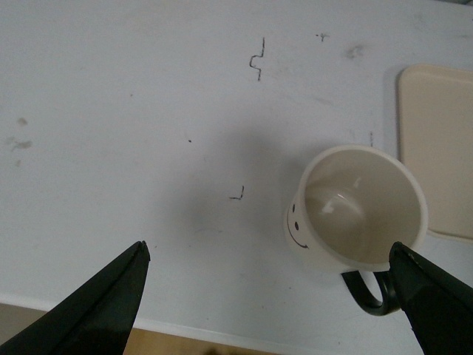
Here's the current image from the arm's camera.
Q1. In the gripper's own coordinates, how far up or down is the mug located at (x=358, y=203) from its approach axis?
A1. 9.7 cm down

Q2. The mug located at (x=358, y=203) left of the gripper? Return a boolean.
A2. false

